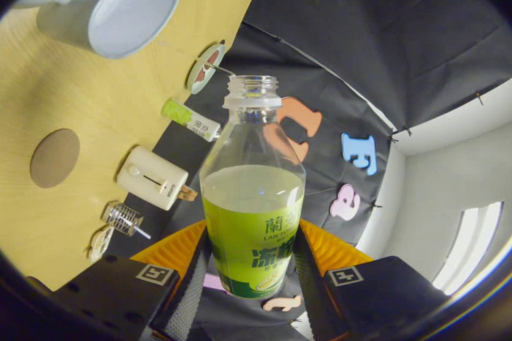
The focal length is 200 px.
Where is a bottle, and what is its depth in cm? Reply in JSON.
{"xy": [251, 170], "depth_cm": 9.8}
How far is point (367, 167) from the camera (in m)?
1.102
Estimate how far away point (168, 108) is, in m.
0.678
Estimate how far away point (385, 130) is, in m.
1.214
